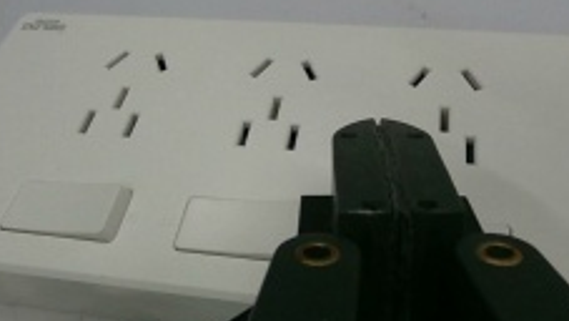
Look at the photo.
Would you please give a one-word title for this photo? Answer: Sockets
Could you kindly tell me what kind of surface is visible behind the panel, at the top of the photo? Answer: A plain, pale grey surface
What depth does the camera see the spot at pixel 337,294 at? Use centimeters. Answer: 6.3
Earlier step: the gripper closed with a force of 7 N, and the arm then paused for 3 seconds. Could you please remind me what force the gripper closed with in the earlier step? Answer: The gripper closed with a force of 7 N.
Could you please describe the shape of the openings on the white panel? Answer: They are narrow, elongated slots, with some of them slanted.
